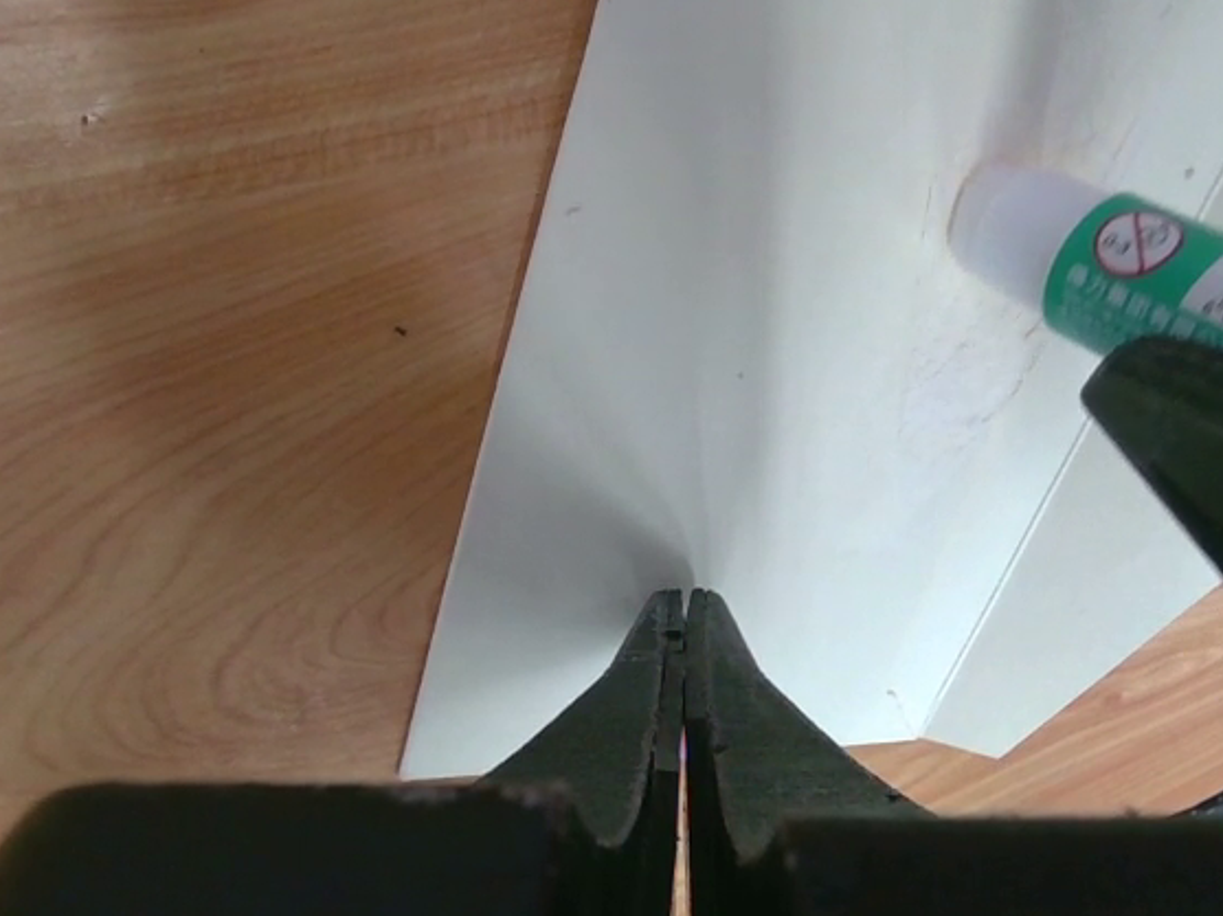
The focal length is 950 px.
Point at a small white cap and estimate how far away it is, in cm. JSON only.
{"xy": [1019, 209], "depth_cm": 12.6}
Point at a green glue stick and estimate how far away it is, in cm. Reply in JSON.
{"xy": [1129, 275], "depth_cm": 11.2}
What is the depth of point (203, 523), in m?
0.114
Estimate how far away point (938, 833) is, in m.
0.033
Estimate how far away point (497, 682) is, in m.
0.146
